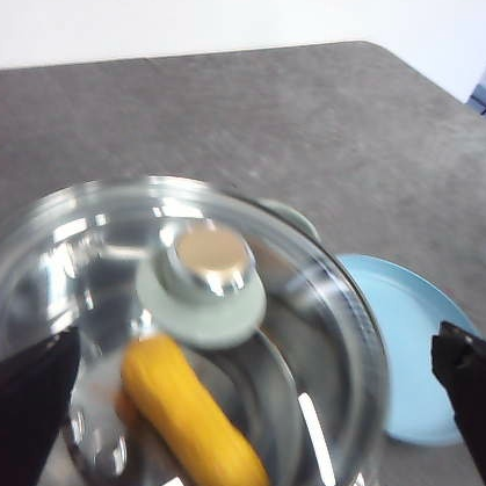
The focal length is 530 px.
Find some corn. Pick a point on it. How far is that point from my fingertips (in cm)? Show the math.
Where the fingertips would meet: pixel (258, 341), depth ~ 13.3 cm
Corn: pixel (191, 421), depth ~ 31.7 cm
Ahead = object depth - fingertip depth = 31.7 - 13.3 = 18.4 cm
Right of the fingertips ~ -4.0 cm
Down from the fingertips ~ 8.5 cm
Distance = sqrt(ahead**2 + right**2 + down**2) = sqrt(18.4**2 + (-4.0)**2 + 8.5**2) = 20.7 cm
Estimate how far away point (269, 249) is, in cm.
38.7
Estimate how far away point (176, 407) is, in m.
0.322
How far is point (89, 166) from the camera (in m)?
0.586
